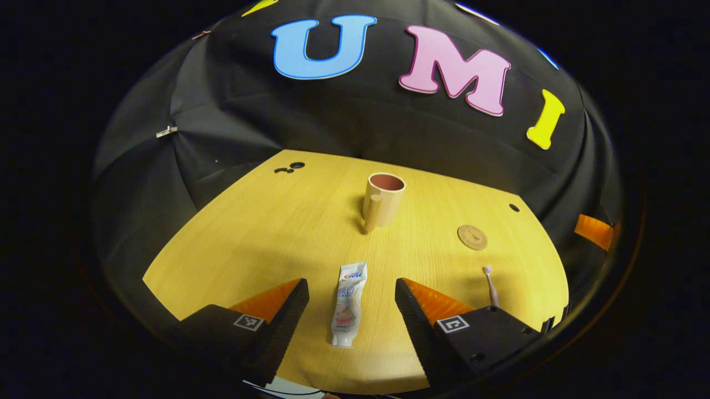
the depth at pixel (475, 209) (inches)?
18.0 in
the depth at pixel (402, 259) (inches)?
12.0 in
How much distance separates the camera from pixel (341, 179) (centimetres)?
52.6 cm
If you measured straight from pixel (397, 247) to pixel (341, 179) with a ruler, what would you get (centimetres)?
29.4 cm
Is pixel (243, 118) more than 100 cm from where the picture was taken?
No
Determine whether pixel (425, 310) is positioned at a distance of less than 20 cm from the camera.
Yes
